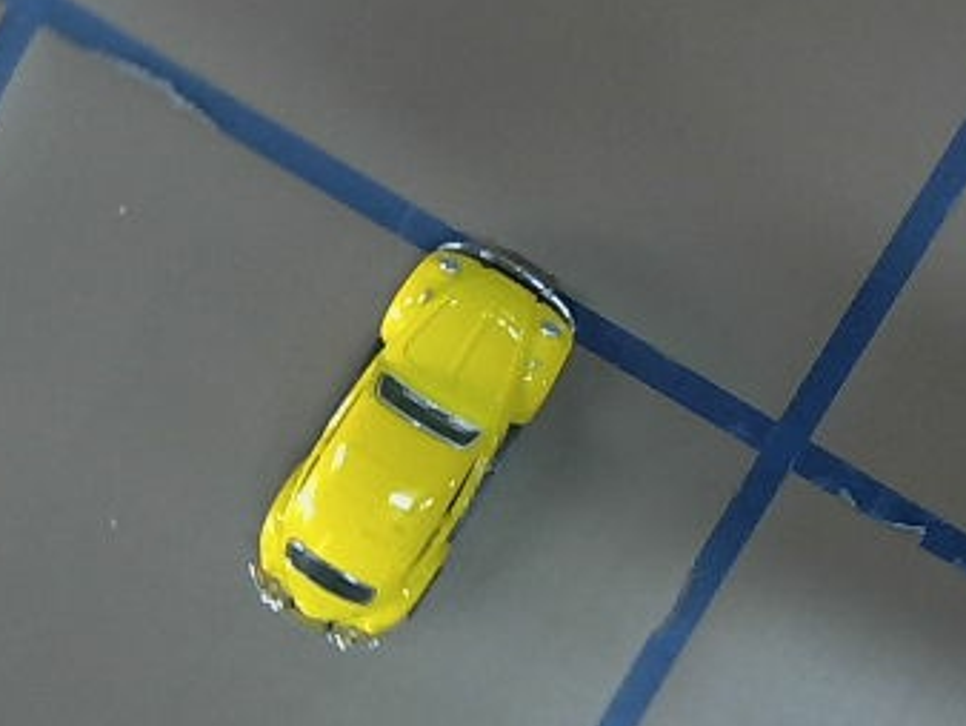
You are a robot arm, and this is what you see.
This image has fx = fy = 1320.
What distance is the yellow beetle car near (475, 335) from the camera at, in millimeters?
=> The depth is 315 millimeters.
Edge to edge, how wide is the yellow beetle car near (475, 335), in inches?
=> I'd say 1.5 inches.
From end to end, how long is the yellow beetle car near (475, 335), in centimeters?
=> That's around 10.6 centimeters.
